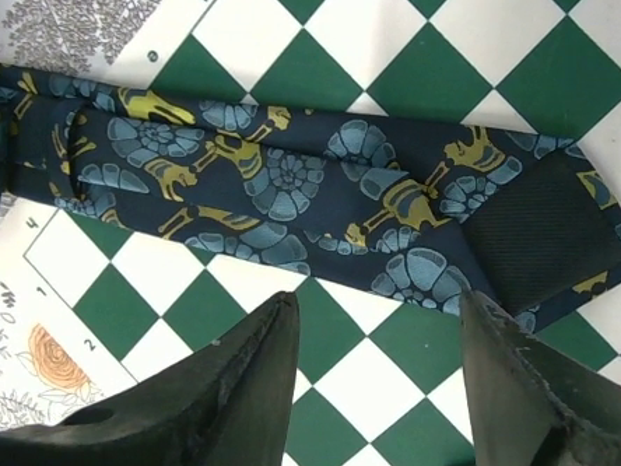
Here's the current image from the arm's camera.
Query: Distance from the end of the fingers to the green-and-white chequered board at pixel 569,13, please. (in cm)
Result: About 14.2 cm.
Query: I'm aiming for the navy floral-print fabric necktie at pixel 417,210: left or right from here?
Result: Looks like right.
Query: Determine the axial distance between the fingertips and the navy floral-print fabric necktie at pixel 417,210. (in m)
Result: Still 0.075 m.
